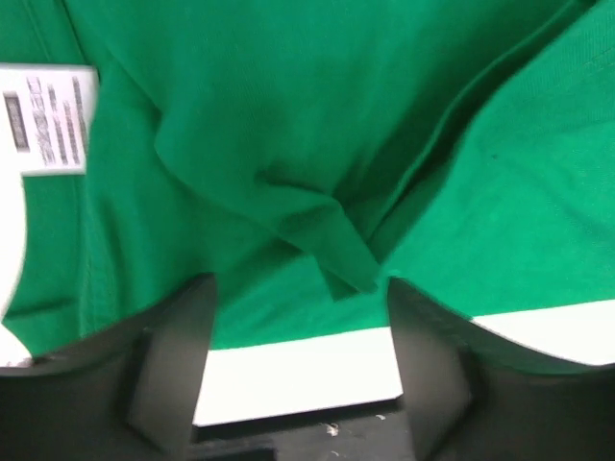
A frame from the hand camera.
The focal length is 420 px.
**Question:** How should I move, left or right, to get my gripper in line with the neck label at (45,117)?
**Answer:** Left for the neck label at (45,117).

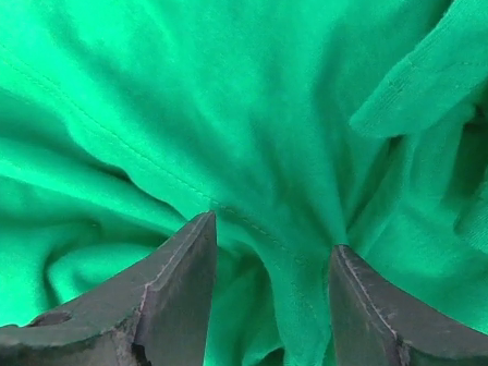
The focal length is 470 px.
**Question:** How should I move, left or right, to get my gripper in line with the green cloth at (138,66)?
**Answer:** Left for the green cloth at (138,66).

